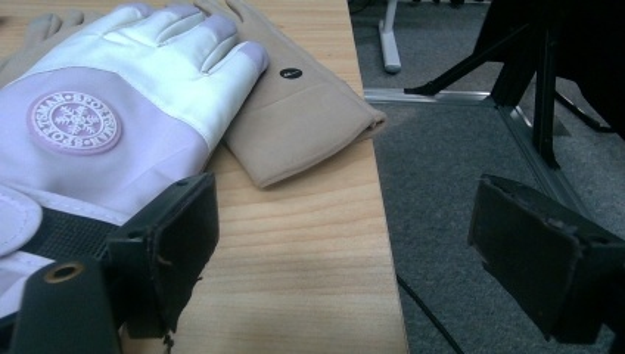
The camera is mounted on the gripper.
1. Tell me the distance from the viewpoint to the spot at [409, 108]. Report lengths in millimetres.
Roughly 1185 mm.
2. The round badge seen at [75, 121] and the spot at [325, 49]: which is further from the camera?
The spot at [325, 49].
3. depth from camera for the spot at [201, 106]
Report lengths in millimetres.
Roughly 149 mm.
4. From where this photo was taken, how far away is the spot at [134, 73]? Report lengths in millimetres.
Roughly 151 mm.
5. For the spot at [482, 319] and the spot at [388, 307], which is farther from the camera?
The spot at [482, 319].
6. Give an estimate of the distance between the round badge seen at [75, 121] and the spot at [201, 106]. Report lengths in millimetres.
Roughly 49 mm.
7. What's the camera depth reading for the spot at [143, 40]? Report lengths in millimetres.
Roughly 167 mm.
